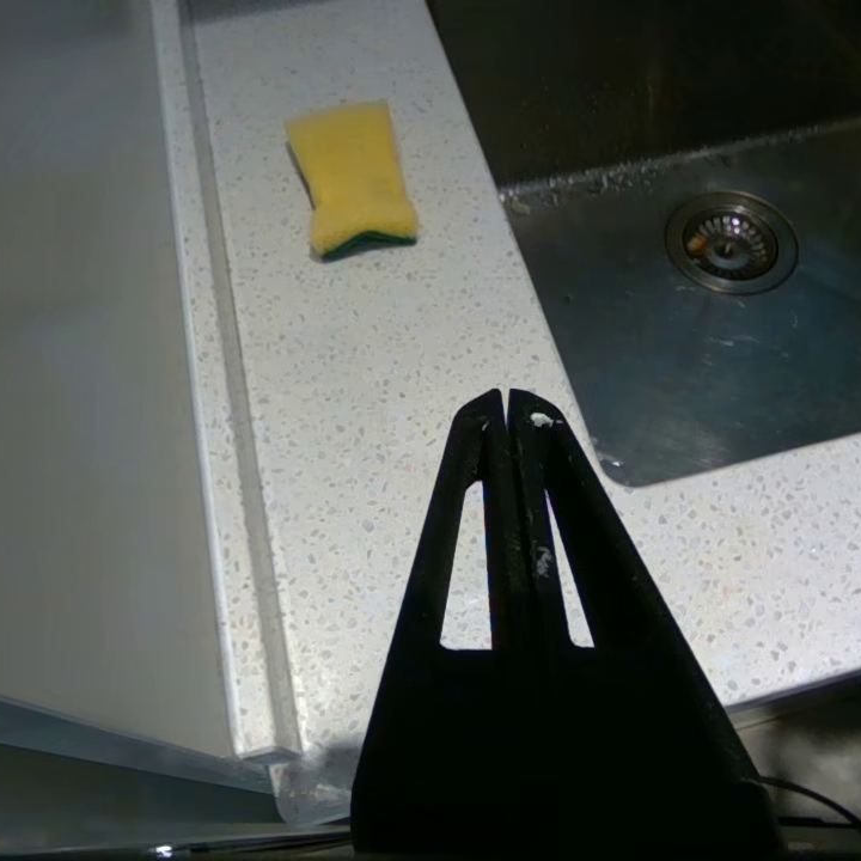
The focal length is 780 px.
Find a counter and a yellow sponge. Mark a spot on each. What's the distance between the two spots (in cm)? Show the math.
Counter: pixel (349, 358), depth ≈ 38.1 cm
Yellow sponge: pixel (349, 173), depth ≈ 41.6 cm
Offset in the image plane ≈ 10.3 cm
Depth offset = 41.6 - 38.1 = 3.5 cm
Distance = sqrt(offset in the image plane^2 + depth offset^2) = sqrt(10.3^2 + 3.5^2) = 10.9 cm
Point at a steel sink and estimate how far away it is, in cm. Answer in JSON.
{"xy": [753, 335], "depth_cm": 65.1}
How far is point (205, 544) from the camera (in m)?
0.292
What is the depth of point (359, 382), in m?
0.374
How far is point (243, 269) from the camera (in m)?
0.410
